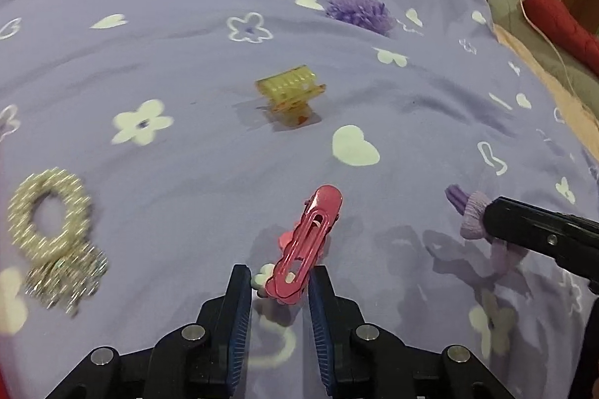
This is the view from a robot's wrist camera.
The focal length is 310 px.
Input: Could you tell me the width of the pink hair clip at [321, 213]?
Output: about 0.6 inches
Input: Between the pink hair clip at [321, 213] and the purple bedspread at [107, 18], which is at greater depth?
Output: the purple bedspread
